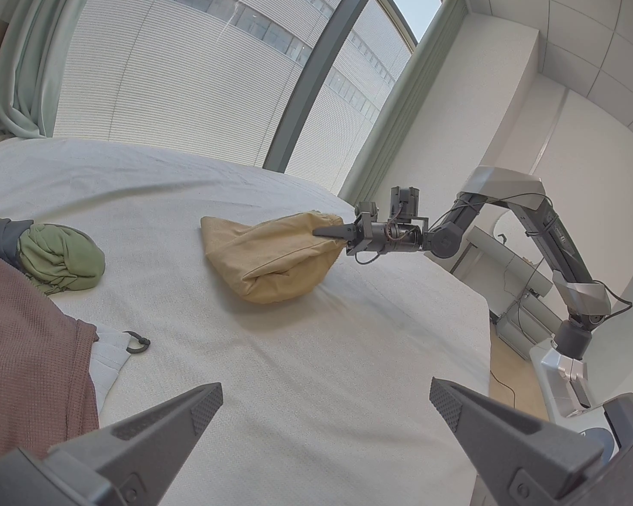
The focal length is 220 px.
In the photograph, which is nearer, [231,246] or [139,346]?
[139,346]

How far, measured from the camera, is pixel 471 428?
0.054m

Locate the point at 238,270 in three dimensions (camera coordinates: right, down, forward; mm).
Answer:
(-105, 22, 291)

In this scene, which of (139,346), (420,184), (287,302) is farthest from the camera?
(420,184)

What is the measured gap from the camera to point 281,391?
0.682 feet

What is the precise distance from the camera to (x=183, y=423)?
5.7 cm

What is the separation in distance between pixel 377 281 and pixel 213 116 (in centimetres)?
126.0

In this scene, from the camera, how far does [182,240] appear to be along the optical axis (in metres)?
0.357

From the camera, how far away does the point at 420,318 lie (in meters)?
0.487

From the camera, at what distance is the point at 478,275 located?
2.216 m

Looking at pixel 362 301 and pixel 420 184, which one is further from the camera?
pixel 420 184

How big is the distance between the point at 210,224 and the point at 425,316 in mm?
532

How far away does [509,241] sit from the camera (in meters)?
1.983

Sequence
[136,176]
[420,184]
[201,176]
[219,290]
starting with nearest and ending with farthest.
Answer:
[219,290] < [136,176] < [201,176] < [420,184]

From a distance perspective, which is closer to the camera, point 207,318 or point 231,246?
point 207,318

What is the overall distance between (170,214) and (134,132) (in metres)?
0.914

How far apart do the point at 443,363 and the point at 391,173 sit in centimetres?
207.4

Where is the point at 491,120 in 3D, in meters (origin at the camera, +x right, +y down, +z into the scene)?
(1.539, -1.220, 1.501)

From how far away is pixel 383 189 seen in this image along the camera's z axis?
7.112 ft

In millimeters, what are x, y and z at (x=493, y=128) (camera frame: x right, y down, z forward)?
(1546, -1144, 1507)

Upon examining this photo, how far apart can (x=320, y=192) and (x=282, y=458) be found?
1401 millimetres

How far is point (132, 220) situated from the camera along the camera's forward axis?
1.098 feet

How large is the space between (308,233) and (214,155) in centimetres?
119.4
